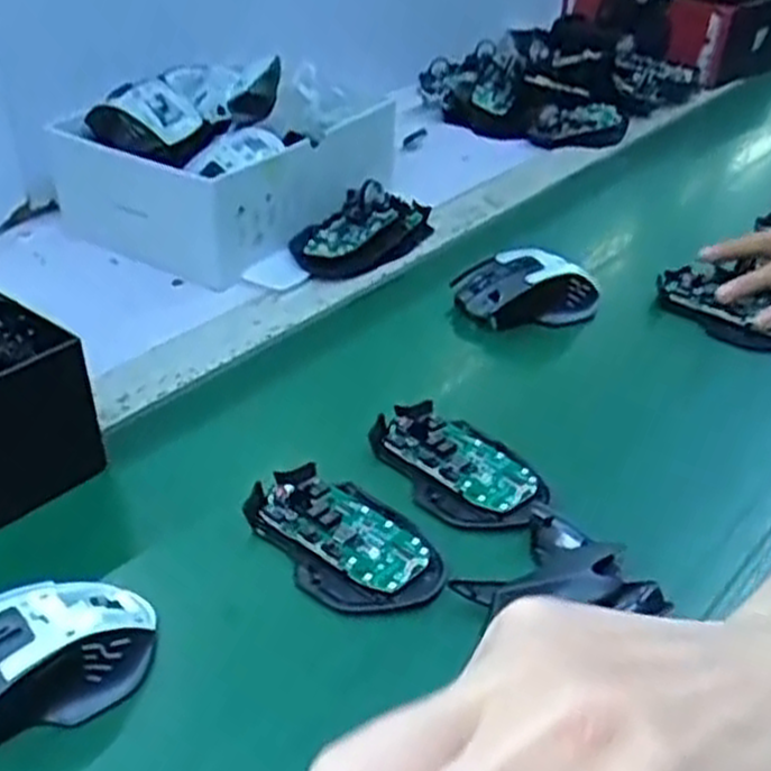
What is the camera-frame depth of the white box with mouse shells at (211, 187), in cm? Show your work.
Opposite edges: (54, 189), (394, 160)
Real size across the view: about 29.7 cm
Size in the image = sqrt((394 - 54)^2 + (189 - 160)^2) = 341 px
Focal length: about 900 px
Distance from the camera = focal length * real size / size in the image = 900 * 29.7 / 341 = 78.4 cm
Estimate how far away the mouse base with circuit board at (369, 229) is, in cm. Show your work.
Opposite edges: (313, 278), (404, 200)
Real size across the view: about 10.1 cm
Size in the image = sqrt((404 - 313)^2 + (278 - 200)^2) = 120 px
Distance from the camera = focal length * real size / size in the image = 900 * 10.1 / 120 = 75.8 cm
